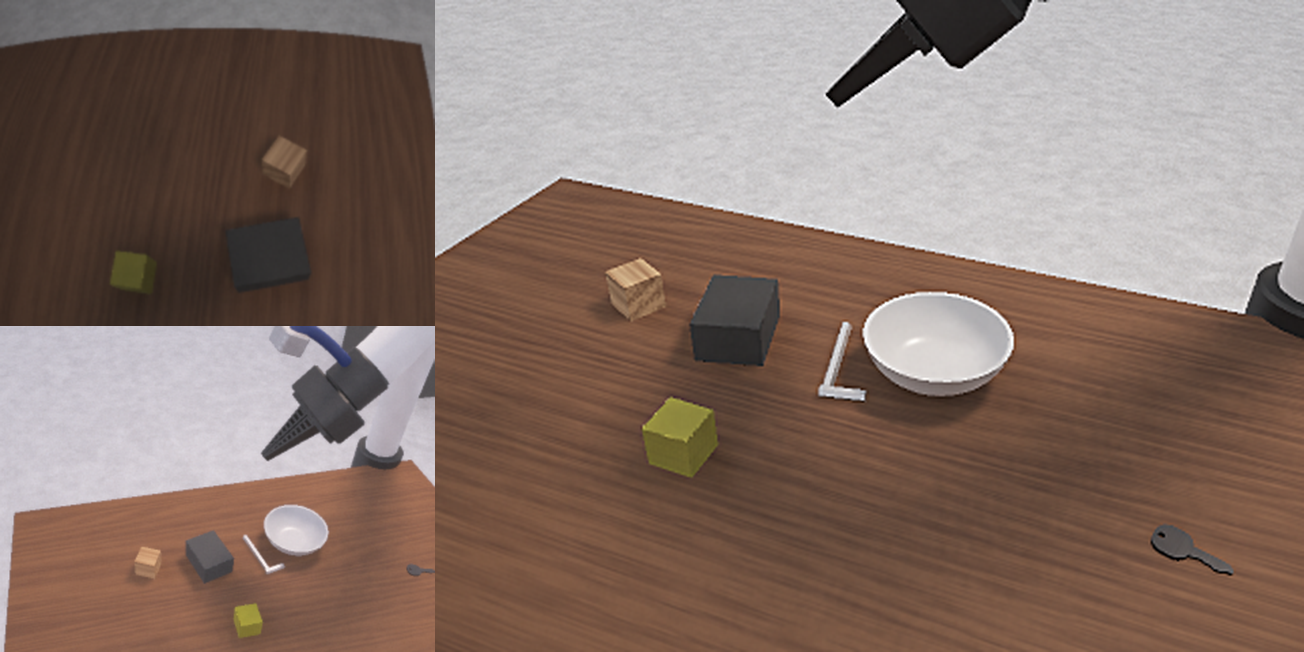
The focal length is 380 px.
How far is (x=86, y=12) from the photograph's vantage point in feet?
5.274

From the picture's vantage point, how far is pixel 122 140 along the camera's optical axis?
41.4 centimetres

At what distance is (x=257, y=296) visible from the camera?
1.041 ft

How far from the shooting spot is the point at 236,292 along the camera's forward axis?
1.057 ft

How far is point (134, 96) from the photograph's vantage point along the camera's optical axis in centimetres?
44.1

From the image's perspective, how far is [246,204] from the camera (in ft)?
1.176

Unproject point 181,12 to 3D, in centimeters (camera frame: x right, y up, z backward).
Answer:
(-16.1, 61.5, -149.5)

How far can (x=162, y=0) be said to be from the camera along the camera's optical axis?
1.553 m

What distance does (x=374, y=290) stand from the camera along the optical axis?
30.2cm

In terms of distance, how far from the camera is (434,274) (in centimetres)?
29.9

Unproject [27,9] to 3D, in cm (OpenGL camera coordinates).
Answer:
(-100.4, 80.2, -173.3)
